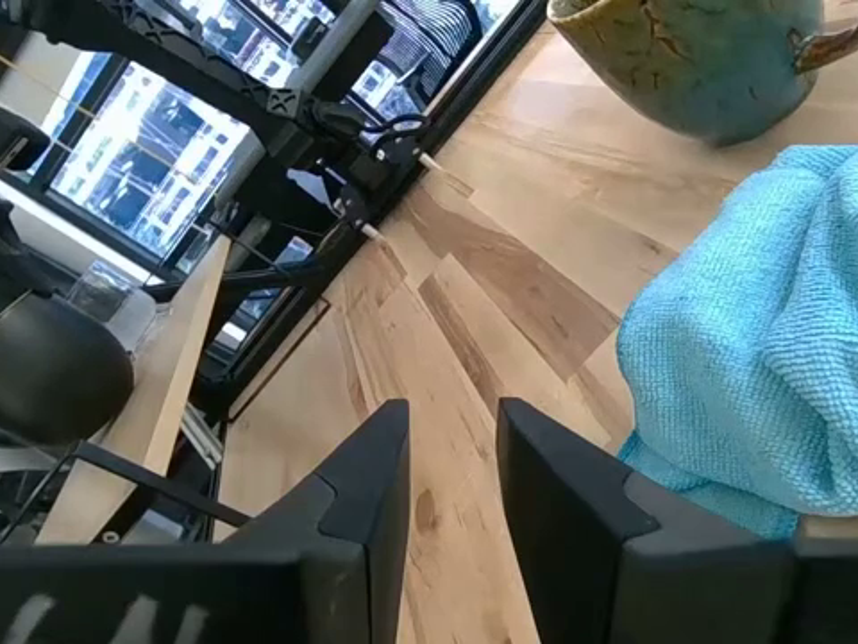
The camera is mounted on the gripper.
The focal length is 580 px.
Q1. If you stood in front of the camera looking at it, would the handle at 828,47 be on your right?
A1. No

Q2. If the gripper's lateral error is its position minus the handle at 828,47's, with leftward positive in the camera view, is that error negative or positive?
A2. Positive

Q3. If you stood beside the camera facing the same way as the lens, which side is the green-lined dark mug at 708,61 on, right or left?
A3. Right

